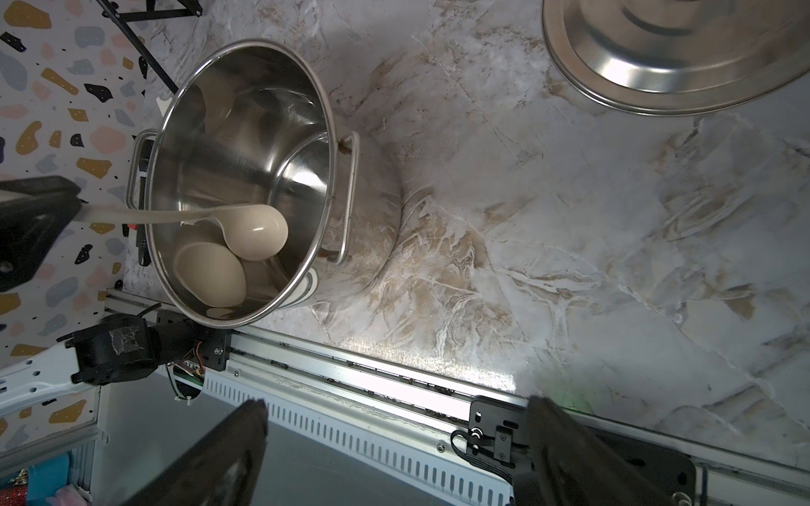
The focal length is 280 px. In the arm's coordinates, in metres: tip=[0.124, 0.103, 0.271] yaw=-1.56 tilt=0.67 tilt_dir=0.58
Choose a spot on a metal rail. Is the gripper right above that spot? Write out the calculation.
Metal rail: at (372, 372)
Where the gripper would land: (488, 317)
Error right in the picture ≈ -0.154 m
Error up in the picture ≈ -0.078 m
Picture right, in the arm's axes = (cos(yaw), sin(yaw)) = (cos(-1.56), sin(-1.56)) = (0.011, -1.000)
Picture up, in the arm's axes = (-sin(yaw), cos(yaw)) = (1.000, 0.011)
Move = error right * picture right + error up * picture up = -0.154 * (0.011, -1.000) + (-0.078) * (1.000, 0.011) = (-0.080, 0.153) m
Target = tip + move = (0.124, 0.103) + (-0.080, 0.153) = (0.044, 0.256) m
Length of the move = sqrt((-0.080)^2 + 0.153^2) = 0.173 m
Lined up (within 0.02 m)? 0.173 >= 0.02, so no
